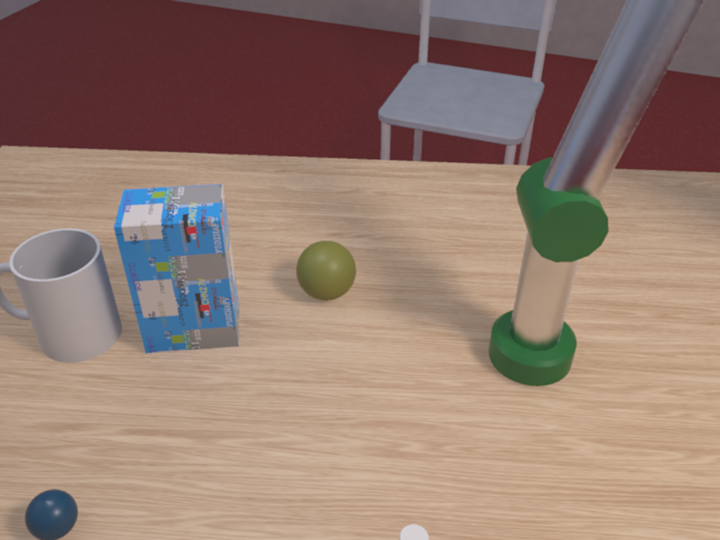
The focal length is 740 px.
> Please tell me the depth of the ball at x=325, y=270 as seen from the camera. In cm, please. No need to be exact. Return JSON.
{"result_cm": 79}
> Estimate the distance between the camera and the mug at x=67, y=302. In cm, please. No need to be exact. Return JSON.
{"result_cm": 71}
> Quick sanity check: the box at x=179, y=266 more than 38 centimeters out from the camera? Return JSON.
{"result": true}
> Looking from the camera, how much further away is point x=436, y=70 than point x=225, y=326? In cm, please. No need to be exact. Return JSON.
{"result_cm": 168}
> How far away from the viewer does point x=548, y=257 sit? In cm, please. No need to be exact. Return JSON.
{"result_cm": 64}
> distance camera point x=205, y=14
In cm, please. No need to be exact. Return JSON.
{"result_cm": 410}
